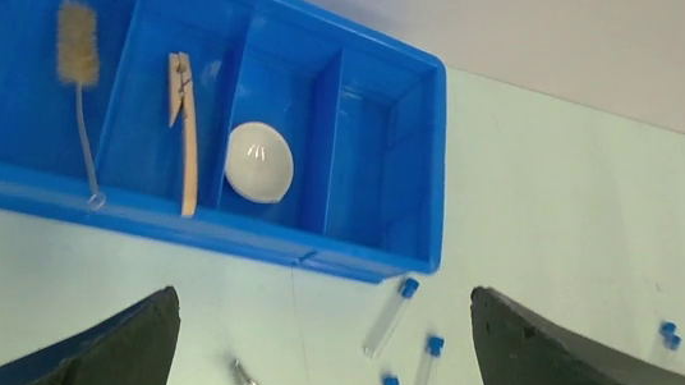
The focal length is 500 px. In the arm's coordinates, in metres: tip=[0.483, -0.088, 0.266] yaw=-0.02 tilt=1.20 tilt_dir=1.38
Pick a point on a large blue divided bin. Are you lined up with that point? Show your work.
Large blue divided bin: at (354, 97)
Spot straight below the gripper: (188, 349)
Offset right in the image ≈ 0.137 m
Offset up in the image ≈ 0.241 m
Image right, in the arm's axes = (cos(yaw), sin(yaw)) = (cos(-0.02), sin(-0.02)) = (1.000, -0.020)
Image up, in the arm's axes = (-sin(yaw), cos(yaw)) = (0.020, 1.000)
Move = offset right × image right + offset up × image up = 0.137 × (1.000, -0.020) + 0.241 × (0.020, 1.000) = (0.142, 0.238) m
New position = tip + move = (0.483, -0.088) + (0.142, 0.238) = (0.625, 0.150) m
Distance to move = √(0.142² + 0.238²) = 0.277 m
Lined up (within 0.02 m)? 0.277 ≥ 0.02, so no
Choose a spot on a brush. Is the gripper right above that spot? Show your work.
Brush: at (78, 62)
Spot straight below the gripper: (188, 349)
Offset right in the image ≈ -0.097 m
Offset up in the image ≈ 0.189 m
Image right, in the arm's axes = (cos(yaw), sin(yaw)) = (cos(-0.02), sin(-0.02)) = (1.000, -0.020)
Image up, in the arm's axes = (-sin(yaw), cos(yaw)) = (0.020, 1.000)
Move = offset right × image right + offset up × image up = -0.097 × (1.000, -0.020) + 0.189 × (0.020, 1.000) = (-0.093, 0.191) m
New position = tip + move = (0.483, -0.088) + (-0.093, 0.191) = (0.390, 0.103) m
Distance to move = √((-0.093)² + 0.191²) = 0.212 m
Lined up (within 0.02 m)? 0.212 ≥ 0.02, so no
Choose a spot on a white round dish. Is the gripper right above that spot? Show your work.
White round dish: at (261, 159)
Spot straight below the gripper: (188, 349)
Offset right in the image ≈ 0.046 m
Offset up in the image ≈ 0.156 m
Image right, in the arm's axes = (cos(yaw), sin(yaw)) = (cos(-0.02), sin(-0.02)) = (1.000, -0.020)
Image up, in the arm's axes = (-sin(yaw), cos(yaw)) = (0.020, 1.000)
Move = offset right × image right + offset up × image up = 0.046 × (1.000, -0.020) + 0.156 × (0.020, 1.000) = (0.049, 0.155) m
New position = tip + move = (0.483, -0.088) + (0.049, 0.155) = (0.532, 0.067) m
Distance to move = √(0.049² + 0.155²) = 0.163 m
Lined up (within 0.02 m)? 0.163 ≥ 0.02, so no
